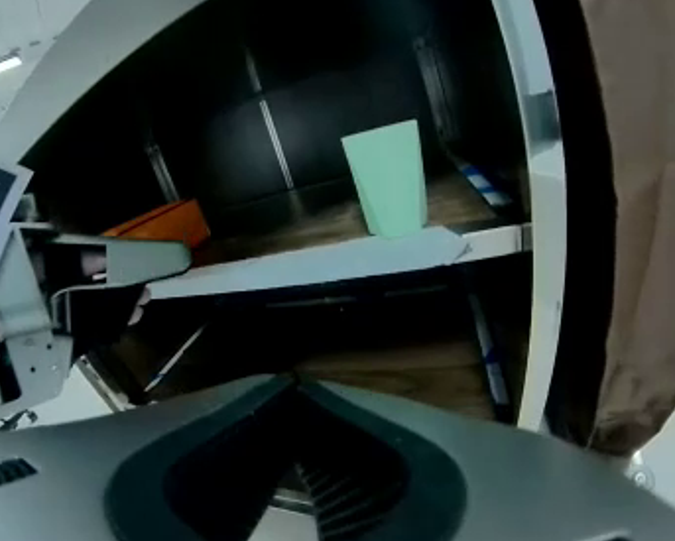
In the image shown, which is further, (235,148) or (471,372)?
(235,148)

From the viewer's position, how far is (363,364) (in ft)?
1.804

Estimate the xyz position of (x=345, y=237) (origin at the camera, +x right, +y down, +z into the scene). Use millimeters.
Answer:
(8, -33, 289)

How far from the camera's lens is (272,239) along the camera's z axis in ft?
1.174

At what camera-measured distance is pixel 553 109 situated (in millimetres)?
148

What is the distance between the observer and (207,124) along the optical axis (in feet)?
2.050

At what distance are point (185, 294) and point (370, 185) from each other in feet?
0.826

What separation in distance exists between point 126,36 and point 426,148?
1.777 feet

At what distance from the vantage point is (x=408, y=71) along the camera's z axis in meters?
0.497

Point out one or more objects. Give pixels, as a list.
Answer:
- brown bag (654, 124)

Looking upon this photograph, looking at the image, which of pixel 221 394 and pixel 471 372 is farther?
pixel 471 372

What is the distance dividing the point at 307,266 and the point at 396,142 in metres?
0.138

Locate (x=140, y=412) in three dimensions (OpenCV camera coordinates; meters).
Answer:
(-0.056, 0.044, 0.073)

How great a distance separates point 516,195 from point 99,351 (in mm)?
742

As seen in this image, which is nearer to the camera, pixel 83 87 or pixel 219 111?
pixel 83 87

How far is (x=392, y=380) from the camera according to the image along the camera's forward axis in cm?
49.7

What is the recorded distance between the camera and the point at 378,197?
0.791 ft

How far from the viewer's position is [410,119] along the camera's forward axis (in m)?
0.542
